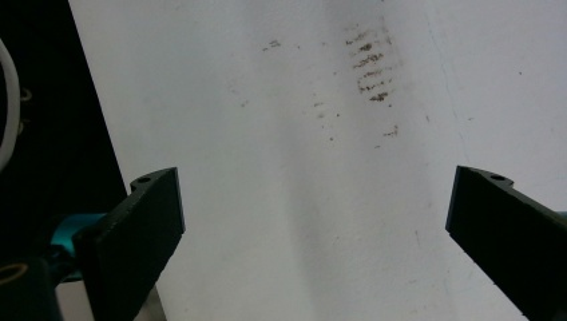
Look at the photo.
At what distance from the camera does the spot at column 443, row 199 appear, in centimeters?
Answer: Roughly 25.9 cm from the viewpoint.
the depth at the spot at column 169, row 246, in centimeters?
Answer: Approximately 8.9 cm.
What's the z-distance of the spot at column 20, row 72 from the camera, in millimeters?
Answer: About 335 mm.
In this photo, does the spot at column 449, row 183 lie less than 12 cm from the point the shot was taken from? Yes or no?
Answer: no
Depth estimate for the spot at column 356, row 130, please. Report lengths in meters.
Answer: Around 0.257 m.
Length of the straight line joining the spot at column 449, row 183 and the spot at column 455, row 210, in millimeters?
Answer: It comes to 188 mm.
